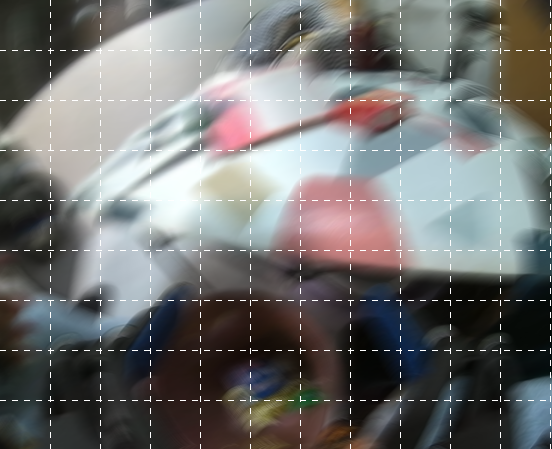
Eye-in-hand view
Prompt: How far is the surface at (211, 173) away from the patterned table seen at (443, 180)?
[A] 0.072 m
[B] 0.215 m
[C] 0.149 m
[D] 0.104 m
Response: B

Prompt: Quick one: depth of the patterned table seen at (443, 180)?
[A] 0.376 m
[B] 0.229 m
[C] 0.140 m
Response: C

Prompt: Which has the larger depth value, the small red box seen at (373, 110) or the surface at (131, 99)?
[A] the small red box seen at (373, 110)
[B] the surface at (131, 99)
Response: B

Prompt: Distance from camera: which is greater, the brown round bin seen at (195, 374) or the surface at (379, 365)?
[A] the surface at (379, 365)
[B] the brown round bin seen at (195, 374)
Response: A

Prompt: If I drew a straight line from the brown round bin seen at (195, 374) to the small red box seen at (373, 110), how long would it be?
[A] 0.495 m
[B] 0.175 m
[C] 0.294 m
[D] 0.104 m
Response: A

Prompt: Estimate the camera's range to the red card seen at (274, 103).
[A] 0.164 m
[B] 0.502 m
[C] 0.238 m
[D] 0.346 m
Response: C

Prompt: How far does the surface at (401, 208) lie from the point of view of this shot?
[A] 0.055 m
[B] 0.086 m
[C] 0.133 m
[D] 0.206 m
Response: C

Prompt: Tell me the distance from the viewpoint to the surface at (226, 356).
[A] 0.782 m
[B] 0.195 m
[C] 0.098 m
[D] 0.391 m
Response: D

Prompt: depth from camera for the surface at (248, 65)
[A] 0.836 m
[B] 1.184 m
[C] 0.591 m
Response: A

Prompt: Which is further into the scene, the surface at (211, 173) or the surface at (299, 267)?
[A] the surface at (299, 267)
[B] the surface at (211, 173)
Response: A

